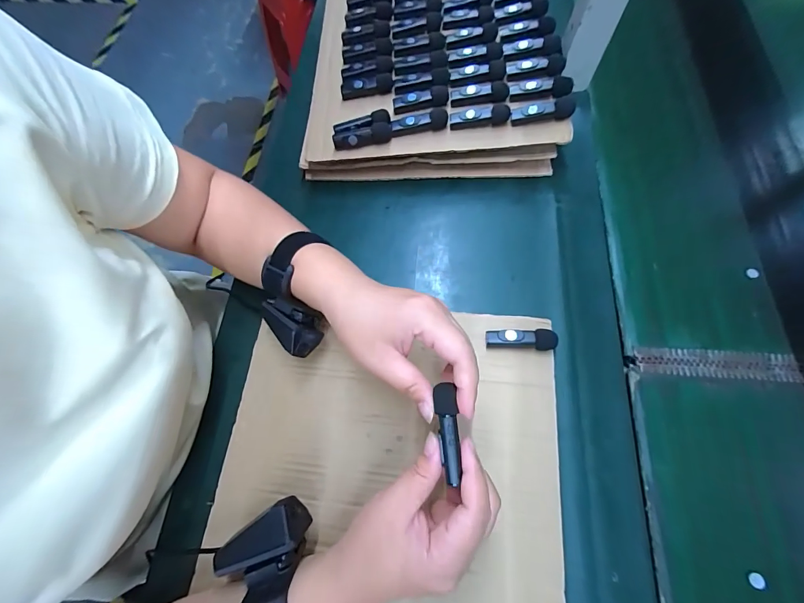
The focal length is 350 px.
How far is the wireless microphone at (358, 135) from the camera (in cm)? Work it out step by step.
Opposite edges: (333, 142), (392, 131)
Actual size across the view ≈ 6.7 cm
Size in the image = √((392 - 333)² + (142 - 131)²) = 60 px
Distance = focal length · actual size / size in the image = 350 · 6.7 / 60 = 39.1 cm
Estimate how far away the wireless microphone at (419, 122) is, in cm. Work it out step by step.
Opposite edges: (391, 127), (448, 117)
Actual size across the view ≈ 6.5 cm
Size in the image = √((448 - 391)² + (127 - 117)²) = 58 px
Distance = focal length · actual size / size in the image = 350 · 6.5 / 58 = 39.2 cm
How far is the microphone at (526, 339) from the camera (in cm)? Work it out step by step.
Opposite edges: (485, 339), (558, 339)
Actual size across the view ≈ 6.9 cm
Size in the image = 558 - 485 = 73 px
Distance = focal length · actual size / size in the image = 350 · 6.9 / 73 = 33.1 cm
